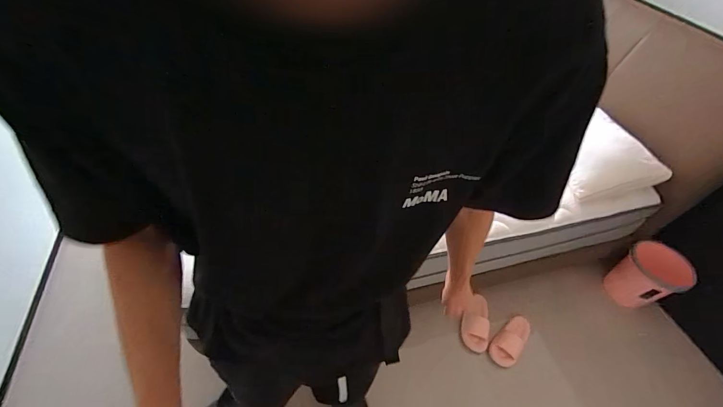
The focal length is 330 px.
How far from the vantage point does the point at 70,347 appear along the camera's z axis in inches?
57.26

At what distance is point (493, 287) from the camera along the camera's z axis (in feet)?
6.423

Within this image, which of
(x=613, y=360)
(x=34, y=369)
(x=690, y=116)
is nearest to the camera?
(x=34, y=369)

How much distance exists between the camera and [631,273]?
5.206 ft

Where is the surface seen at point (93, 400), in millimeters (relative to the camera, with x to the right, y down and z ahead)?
(-1158, 851, 1426)

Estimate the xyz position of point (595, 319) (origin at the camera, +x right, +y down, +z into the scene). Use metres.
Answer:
(1.204, 0.596, 1.698)

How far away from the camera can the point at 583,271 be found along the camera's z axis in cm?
176.1

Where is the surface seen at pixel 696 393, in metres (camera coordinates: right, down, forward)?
(1.479, 0.841, 1.458)

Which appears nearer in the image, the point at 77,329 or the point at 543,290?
the point at 77,329

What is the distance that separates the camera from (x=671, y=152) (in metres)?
1.505

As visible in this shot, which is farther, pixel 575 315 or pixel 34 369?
pixel 575 315

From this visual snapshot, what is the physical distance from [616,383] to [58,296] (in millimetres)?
2640

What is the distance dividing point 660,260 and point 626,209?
335 millimetres

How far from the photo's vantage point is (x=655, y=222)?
1.587m

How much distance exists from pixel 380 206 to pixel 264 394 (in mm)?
545

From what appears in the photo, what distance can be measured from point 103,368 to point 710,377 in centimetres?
271.9

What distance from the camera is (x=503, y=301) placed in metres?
1.910

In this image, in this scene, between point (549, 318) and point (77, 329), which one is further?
point (549, 318)

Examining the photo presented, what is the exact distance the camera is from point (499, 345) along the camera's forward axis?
1.426m

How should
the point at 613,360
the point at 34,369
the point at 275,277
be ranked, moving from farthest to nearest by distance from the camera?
1. the point at 613,360
2. the point at 34,369
3. the point at 275,277

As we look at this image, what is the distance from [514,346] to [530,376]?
51.9 centimetres

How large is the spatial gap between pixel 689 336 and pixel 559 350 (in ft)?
1.793

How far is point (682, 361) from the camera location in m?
1.514
